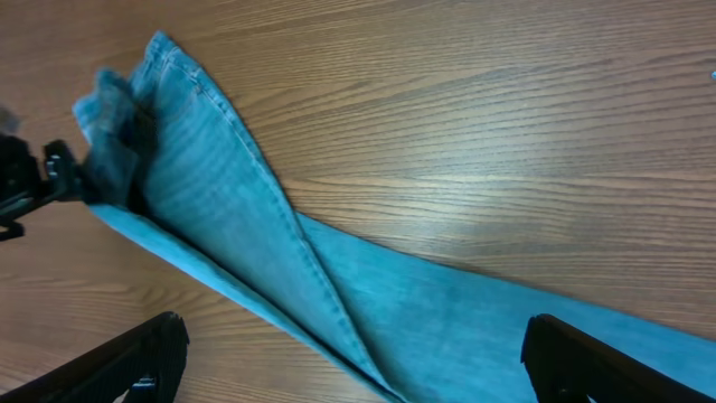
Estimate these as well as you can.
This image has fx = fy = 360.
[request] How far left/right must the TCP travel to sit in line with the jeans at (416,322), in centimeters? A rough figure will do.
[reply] right: 7 cm
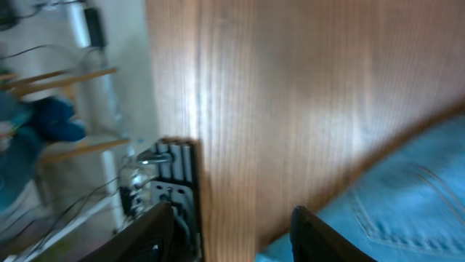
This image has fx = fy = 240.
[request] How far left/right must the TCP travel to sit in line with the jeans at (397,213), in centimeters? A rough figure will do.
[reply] right: 16 cm
